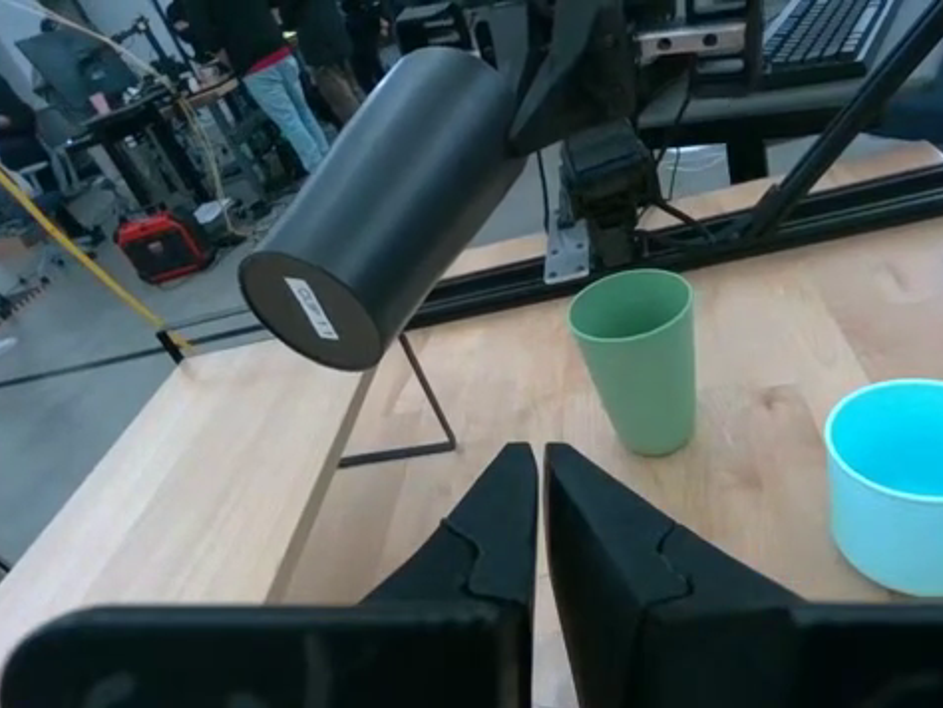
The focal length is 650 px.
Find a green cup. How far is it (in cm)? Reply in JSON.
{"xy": [631, 311], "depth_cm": 47.7}
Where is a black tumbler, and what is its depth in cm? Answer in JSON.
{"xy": [406, 187], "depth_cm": 23.7}
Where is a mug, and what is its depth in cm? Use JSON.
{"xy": [928, 444], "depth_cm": 35.4}
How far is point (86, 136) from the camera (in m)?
3.96
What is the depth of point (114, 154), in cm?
408.4
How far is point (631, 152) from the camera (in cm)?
62.7
